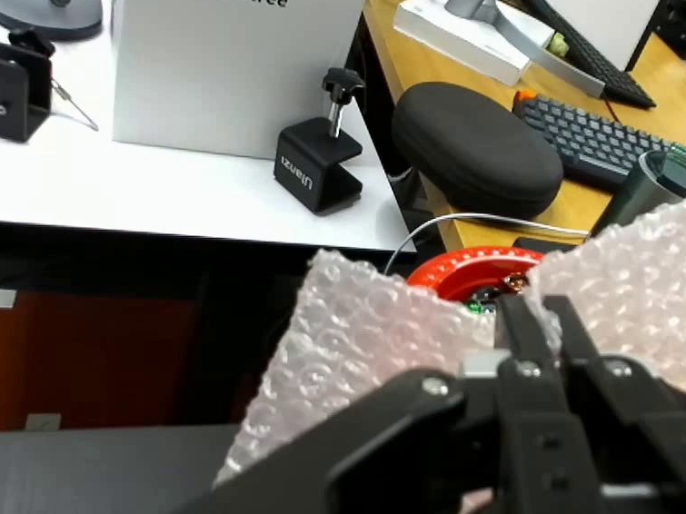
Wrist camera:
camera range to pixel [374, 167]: 919 millimeters
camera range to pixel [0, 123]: 732 millimeters
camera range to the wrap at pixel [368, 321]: 196 millimeters
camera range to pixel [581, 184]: 842 millimeters
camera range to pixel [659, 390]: 116 millimeters
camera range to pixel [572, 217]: 773 millimeters
